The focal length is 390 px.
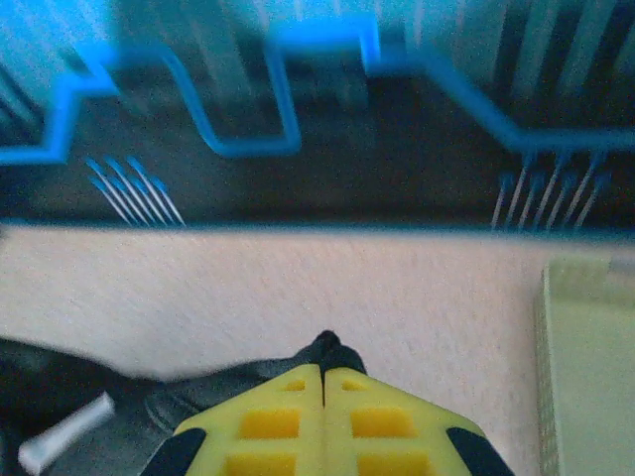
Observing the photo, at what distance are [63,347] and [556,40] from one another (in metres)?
0.697

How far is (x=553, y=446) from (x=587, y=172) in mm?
318

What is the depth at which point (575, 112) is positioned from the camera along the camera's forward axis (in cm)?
40.9

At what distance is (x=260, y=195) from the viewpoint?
1.938ft

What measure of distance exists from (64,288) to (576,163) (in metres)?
0.744

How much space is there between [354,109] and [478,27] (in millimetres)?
148

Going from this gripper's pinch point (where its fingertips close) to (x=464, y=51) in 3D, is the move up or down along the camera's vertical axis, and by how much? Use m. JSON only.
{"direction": "up", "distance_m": 0.221}

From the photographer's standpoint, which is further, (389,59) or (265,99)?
(265,99)

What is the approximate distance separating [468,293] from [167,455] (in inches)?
19.53

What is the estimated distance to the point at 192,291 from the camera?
569 mm

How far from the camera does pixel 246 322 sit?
0.524 m

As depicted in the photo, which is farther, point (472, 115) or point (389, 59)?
point (472, 115)

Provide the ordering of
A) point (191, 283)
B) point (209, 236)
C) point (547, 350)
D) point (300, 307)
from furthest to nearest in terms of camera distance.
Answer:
point (209, 236)
point (191, 283)
point (300, 307)
point (547, 350)

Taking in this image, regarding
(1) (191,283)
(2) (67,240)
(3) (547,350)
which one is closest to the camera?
(3) (547,350)

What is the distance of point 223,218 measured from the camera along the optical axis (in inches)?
25.58

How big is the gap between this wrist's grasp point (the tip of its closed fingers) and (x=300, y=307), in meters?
0.437

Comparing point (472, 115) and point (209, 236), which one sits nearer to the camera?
point (472, 115)

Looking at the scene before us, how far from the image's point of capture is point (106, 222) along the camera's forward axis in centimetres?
69.4

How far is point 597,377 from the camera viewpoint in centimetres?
41.5

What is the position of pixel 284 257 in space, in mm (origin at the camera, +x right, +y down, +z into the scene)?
(-52, 23, 581)

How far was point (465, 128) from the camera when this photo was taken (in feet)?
1.459

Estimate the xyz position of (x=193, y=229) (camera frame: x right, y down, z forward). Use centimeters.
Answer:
(-20.7, -2.1, 64.4)

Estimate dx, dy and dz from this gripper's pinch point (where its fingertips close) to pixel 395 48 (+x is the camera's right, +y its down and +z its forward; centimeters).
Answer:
(7.5, -22.8, 29.2)

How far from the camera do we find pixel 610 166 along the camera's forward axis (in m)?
0.454

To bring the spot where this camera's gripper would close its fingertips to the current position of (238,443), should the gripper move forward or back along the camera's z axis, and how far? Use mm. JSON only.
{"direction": "back", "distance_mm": 33}

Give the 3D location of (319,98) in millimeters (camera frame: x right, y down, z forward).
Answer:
(1, -164, 444)

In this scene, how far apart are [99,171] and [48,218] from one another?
22.7cm
